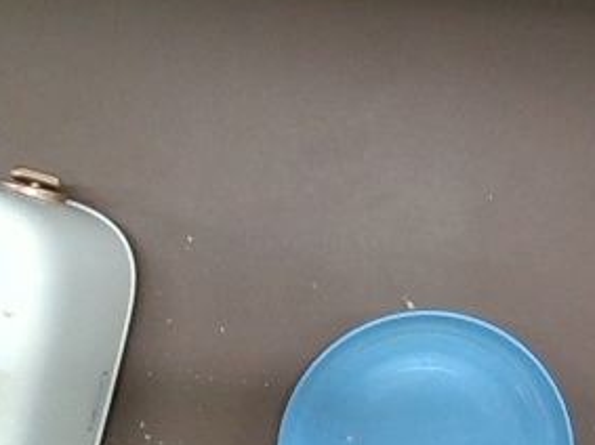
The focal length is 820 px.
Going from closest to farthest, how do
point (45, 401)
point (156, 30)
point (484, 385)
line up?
1. point (45, 401)
2. point (484, 385)
3. point (156, 30)

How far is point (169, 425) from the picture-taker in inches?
22.04

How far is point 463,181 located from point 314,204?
10.4cm

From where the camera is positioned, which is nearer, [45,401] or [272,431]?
[45,401]

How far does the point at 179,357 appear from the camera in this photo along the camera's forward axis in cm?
56.2

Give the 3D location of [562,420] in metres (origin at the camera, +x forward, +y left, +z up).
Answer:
(0.520, -0.177, -0.133)

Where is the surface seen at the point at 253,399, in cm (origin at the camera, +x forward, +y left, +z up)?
(55.8, 2.9, -12.2)

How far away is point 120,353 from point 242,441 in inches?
3.96

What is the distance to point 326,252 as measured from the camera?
1.840 feet

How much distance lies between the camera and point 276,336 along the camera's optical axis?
0.559m

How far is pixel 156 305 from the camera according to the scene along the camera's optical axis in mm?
565

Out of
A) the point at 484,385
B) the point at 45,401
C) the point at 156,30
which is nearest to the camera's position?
the point at 45,401

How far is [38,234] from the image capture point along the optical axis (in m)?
0.417

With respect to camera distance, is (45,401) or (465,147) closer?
(45,401)

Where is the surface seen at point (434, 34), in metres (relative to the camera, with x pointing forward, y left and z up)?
(0.566, -0.095, 0.129)

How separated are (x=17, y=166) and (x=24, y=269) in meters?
0.187

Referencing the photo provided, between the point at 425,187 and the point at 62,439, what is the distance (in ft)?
0.918

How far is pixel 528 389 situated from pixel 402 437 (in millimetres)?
92

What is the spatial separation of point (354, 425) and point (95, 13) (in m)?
0.326

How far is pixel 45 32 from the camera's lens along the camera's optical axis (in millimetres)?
579

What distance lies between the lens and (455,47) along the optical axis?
1.852 ft

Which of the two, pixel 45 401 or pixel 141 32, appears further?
pixel 141 32

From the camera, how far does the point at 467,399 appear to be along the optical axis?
0.542m
